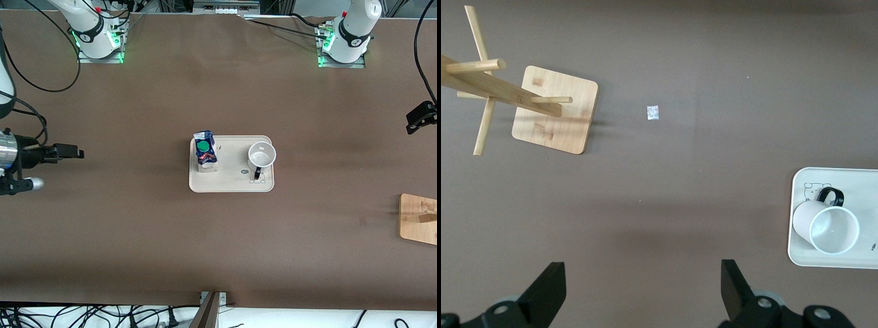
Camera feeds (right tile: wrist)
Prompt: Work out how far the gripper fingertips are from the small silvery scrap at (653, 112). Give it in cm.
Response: approx. 44.4 cm

